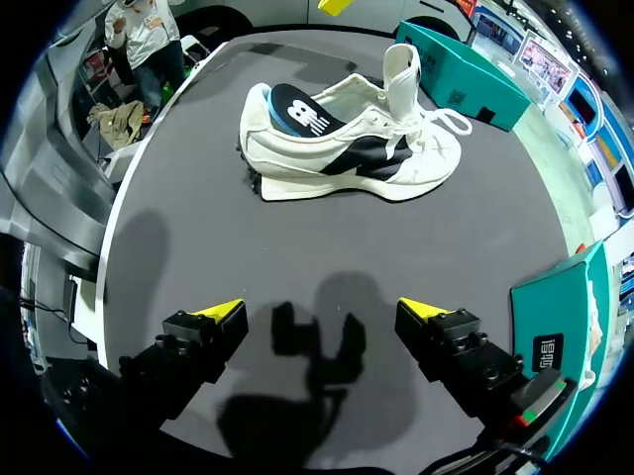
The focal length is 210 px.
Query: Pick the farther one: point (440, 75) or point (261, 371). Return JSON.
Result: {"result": "point (440, 75)"}
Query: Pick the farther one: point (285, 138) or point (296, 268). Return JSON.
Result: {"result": "point (296, 268)"}
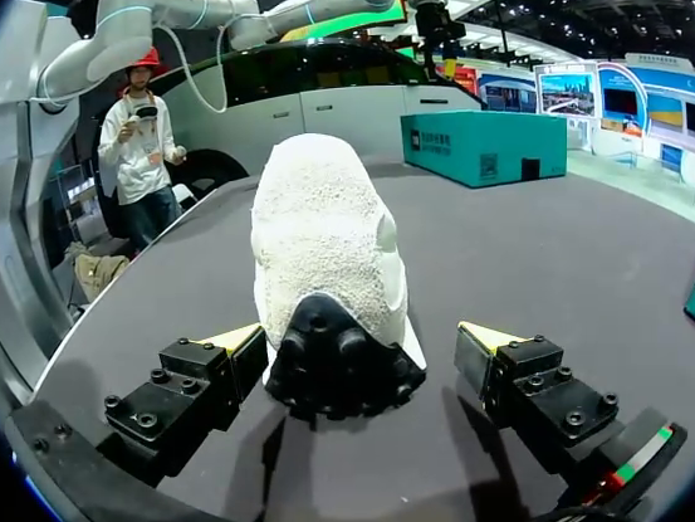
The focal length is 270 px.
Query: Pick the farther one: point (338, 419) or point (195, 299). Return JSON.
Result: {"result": "point (195, 299)"}
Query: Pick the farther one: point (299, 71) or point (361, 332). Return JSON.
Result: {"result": "point (299, 71)"}
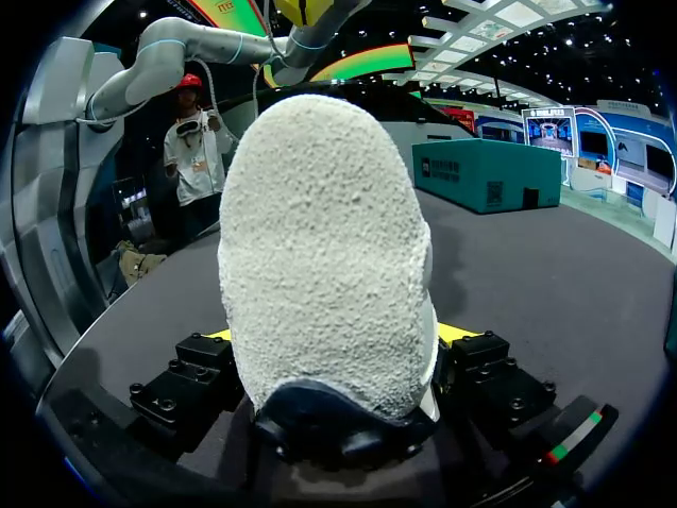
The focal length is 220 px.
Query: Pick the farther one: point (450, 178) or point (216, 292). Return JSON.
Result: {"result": "point (450, 178)"}
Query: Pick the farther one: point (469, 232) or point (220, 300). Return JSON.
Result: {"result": "point (469, 232)"}
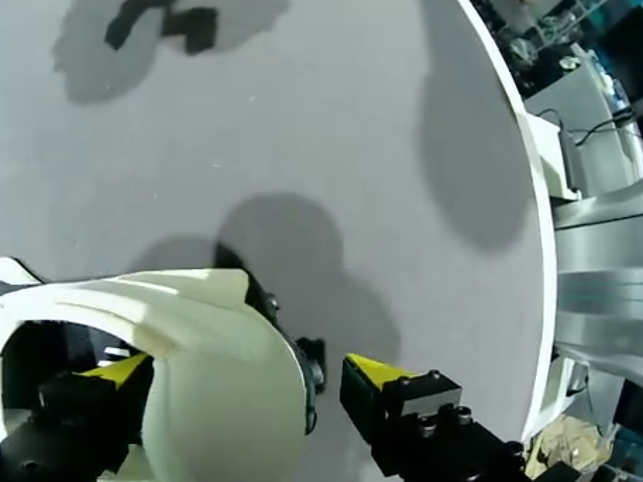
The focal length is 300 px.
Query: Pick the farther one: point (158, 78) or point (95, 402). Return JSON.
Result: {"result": "point (158, 78)"}
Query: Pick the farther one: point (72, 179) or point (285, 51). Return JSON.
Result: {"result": "point (285, 51)"}
